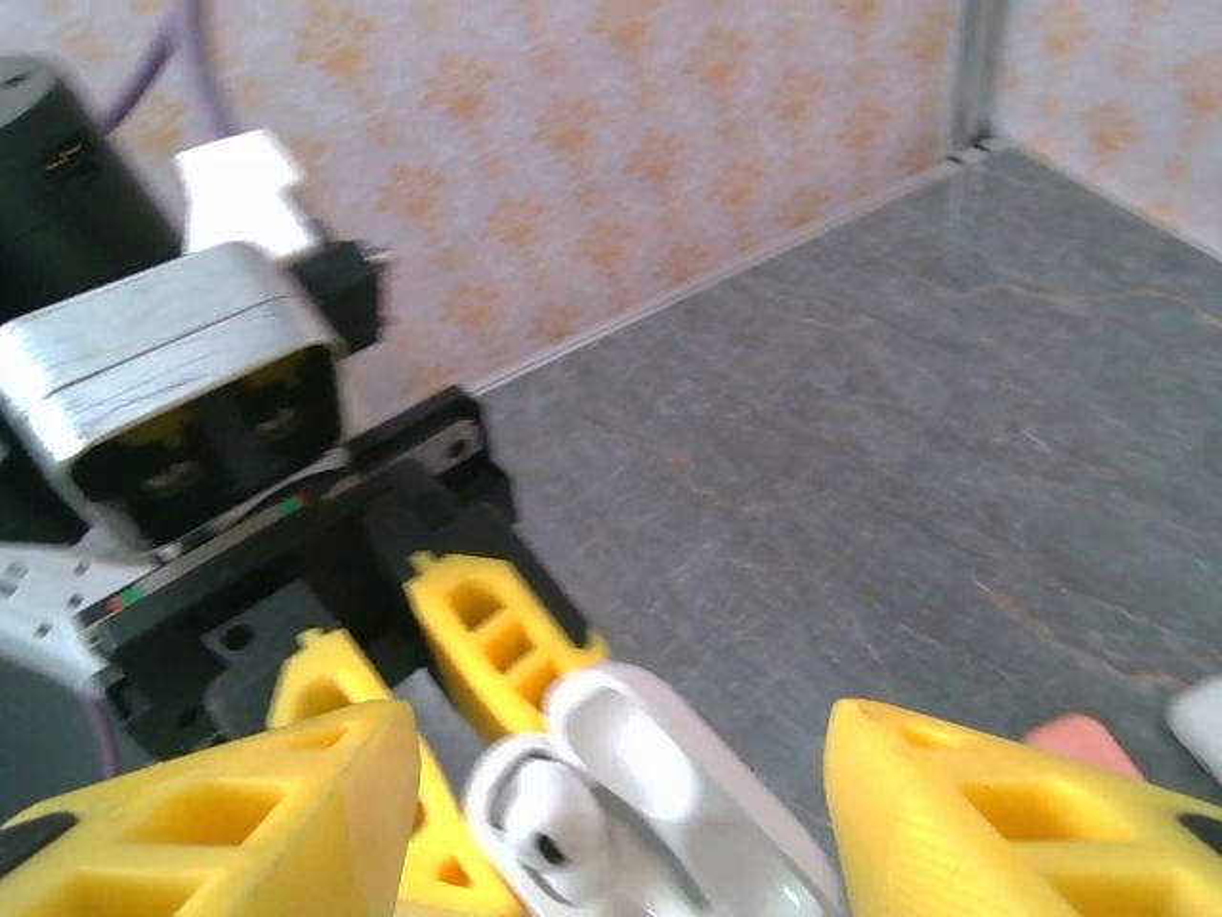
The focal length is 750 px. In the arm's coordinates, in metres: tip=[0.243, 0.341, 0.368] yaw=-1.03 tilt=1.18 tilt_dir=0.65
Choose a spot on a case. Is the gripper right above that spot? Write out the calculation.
Case: at (669, 805)
Going straight down, the gripper lands at: (672, 807)
Gap right in the image ~ -0.001 m
Gap up in the image ~ 0.001 m
Image right, in the arm's axes = (cos(yaw), sin(yaw)) = (cos(-1.03), sin(-1.03)) = (0.515, -0.857)
Image up, in the arm's axes = (-sin(yaw), cos(yaw)) = (0.857, 0.515)
Move = gap right * image right + gap up * image up = -0.001 * (0.515, -0.857) + 0.001 * (0.857, 0.515) = (0.000, 0.001) m
Goal = tip + move = (0.243, 0.341) + (0.000, 0.001) = (0.243, 0.342) m
Distance to move = sqrt(0.000**2 + 0.001**2) = 0.001 m
Lined up (within 0.02 m)? 0.001 < 0.02, so yes
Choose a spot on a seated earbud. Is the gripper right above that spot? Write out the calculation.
Seated earbud: at (545, 831)
Going straight down, the gripper lands at: (672, 807)
Gap right in the image ~ -0.021 m
Gap up in the image ~ -0.002 m
Image right, in the arm's axes = (cos(yaw), sin(yaw)) = (cos(-1.03), sin(-1.03)) = (0.515, -0.857)
Image up, in the arm's axes = (-sin(yaw), cos(yaw)) = (0.857, 0.515)
Move = gap right * image right + gap up * image up = -0.021 * (0.515, -0.857) + (-0.002) * (0.857, 0.515) = (-0.013, 0.017) m
Goal = tip + move = (0.243, 0.341) + (-0.013, 0.017) = (0.230, 0.358) m
Distance to move = sqrt((-0.013)**2 + 0.017**2) = 0.021 m
Lined up (within 0.02 m)? 0.021 >= 0.02, so no
